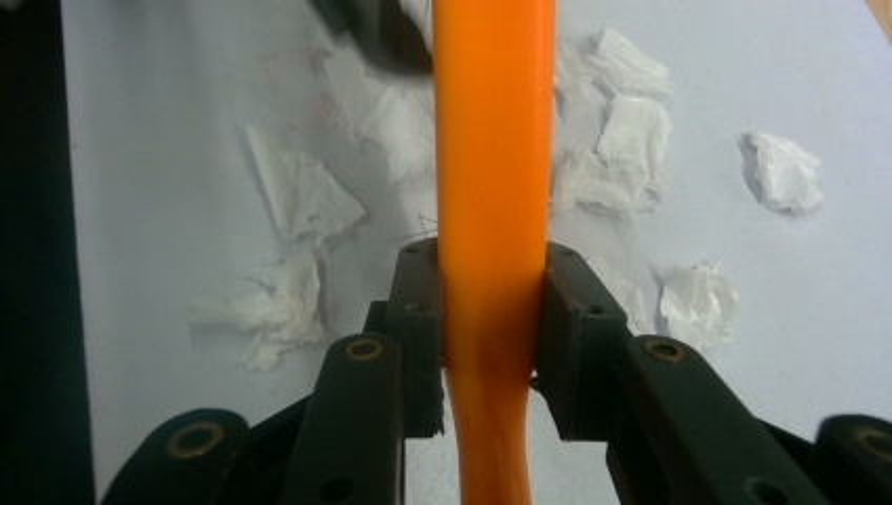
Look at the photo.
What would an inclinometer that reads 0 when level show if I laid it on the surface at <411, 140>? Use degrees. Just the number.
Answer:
1
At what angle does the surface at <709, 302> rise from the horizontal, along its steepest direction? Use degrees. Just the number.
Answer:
4
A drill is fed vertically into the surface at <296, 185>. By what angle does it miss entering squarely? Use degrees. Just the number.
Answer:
1
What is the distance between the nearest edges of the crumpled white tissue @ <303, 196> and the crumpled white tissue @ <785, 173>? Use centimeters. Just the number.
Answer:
21.9
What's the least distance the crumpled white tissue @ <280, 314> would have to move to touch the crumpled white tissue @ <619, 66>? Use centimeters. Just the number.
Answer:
18.2
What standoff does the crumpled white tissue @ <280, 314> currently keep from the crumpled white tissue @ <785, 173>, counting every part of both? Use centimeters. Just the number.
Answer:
24.1
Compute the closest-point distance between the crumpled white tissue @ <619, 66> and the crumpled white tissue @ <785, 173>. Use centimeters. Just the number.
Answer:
5.3
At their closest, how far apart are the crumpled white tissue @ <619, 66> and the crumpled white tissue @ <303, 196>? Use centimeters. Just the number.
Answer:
15.2
